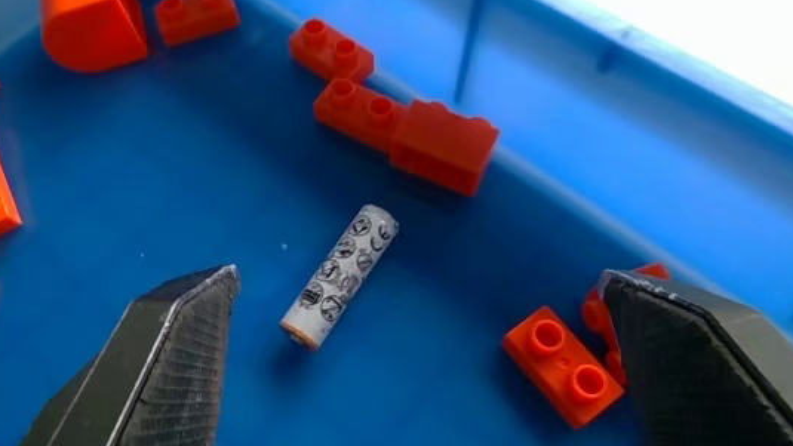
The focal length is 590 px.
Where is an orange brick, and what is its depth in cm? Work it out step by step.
Location: (541, 344)
Endpoints: (538, 386), (584, 347)
Span in the image = sqrt((584 - 538)^2 + (386 - 347)^2) = 60 px
Real span ≈ 1.6 cm
Distance = focal length * real span / span in the image = 590 * 1.6 / 60 = 15.7 cm
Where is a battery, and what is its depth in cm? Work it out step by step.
Location: (352, 260)
Endpoints: (296, 339), (385, 210)
Span in the image = sqrt((385 - 296)^2 + (339 - 210)^2) = 157 px
Real span ≈ 4.7 cm
Distance = focal length * real span / span in the image = 590 * 4.7 / 157 = 17.7 cm
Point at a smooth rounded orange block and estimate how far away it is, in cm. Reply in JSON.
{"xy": [91, 14], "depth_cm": 20.4}
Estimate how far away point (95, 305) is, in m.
0.182
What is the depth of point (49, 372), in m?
0.174
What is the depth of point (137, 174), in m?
0.201
